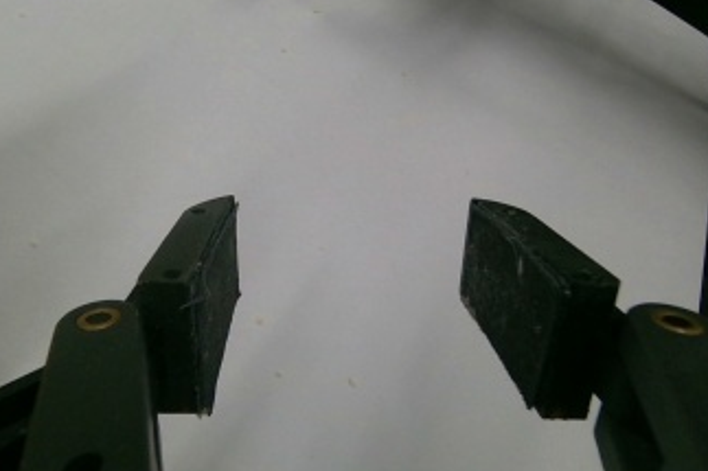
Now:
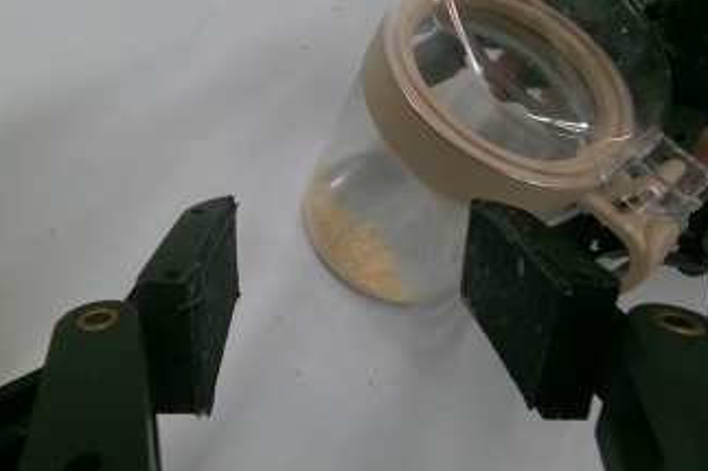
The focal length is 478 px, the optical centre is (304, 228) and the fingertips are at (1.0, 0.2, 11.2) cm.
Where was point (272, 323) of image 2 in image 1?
[253, 326]
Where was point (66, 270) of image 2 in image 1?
[52, 284]
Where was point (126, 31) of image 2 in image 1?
[105, 45]
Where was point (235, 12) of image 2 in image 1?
[215, 19]
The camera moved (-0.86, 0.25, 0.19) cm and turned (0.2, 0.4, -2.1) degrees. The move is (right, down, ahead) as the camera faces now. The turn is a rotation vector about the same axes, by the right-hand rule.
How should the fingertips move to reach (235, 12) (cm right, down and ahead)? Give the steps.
Same point in image 1: (215, 19)
Lens distortion: small
Without the rotation = (215, 19) rotated by (-0.2, -0.4, 2.1) degrees = (219, 18)
Parallax in x = 219 - 235 = -16 px
Pixels from centre = 219 - 304 = -85 px
Depth = (focal length × move right - pixels from centre × move ahead) / parallax = (478 × (-0.86) - (-85) × 0.19) / (-16) = (-411.08 - (-16.15)) / (-16) = -394.93 / (-16) = 24.7 cm
Right of the camera = (x - centre x) × depth / focal length = (235 - 304) × 24.7 / 478 = -3.6 cm
Down from the camera = (y - centre y) × depth / focal length = (12 - 228) × 24.7 / 478 = -11.2 cm
Offset = (right, down, depth) - fingertips = (-3.6, -11.2, 24.7) - (1.0, 0.2, 11.2) = (-4.6, -11.4, 13.5) cm
Between the fingers? no
